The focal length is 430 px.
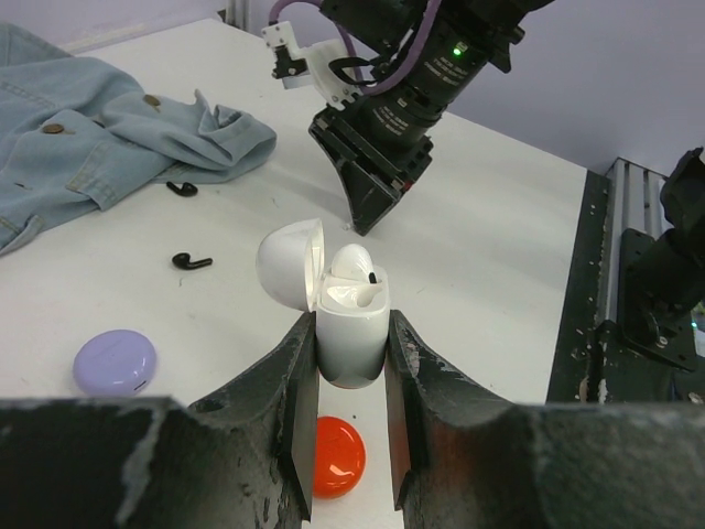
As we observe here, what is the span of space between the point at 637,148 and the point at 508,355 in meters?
0.492

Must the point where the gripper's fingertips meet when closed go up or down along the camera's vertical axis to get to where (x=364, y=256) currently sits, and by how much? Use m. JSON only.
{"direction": "up", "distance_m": 0.022}

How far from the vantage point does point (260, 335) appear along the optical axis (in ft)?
1.095

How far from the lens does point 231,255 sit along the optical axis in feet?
1.266

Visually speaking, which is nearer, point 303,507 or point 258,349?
point 303,507

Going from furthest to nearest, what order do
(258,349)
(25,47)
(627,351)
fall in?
(25,47) > (627,351) > (258,349)

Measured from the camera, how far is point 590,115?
658 mm

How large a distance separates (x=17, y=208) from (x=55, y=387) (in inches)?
6.07

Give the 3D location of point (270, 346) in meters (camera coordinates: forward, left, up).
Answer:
(0.329, 0.068, -0.063)

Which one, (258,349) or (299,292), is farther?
(258,349)

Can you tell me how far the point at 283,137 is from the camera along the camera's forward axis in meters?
0.539

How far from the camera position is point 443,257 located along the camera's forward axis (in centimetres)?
43.8

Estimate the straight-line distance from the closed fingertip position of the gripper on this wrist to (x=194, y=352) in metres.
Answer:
0.207

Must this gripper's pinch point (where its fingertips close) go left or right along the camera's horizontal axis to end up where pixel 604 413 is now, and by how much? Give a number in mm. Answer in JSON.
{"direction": "right", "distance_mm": 22}

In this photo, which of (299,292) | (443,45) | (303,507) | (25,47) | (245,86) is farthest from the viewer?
(245,86)

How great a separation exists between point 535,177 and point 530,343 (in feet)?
0.968

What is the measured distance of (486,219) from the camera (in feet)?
1.635

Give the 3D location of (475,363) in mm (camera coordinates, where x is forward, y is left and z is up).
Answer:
(356, -96, -82)

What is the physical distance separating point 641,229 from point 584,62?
263 mm

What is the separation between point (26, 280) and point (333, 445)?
0.875 ft

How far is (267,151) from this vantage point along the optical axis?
1.566ft

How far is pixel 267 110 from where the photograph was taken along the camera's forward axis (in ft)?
1.895

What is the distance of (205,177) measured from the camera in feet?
1.453

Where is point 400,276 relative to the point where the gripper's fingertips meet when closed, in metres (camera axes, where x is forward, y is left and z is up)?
(0.259, -0.041, 0.007)

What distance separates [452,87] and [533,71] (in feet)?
1.425

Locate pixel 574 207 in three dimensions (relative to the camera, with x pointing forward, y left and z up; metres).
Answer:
(0.557, -0.280, 0.073)

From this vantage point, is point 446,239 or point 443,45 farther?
point 446,239
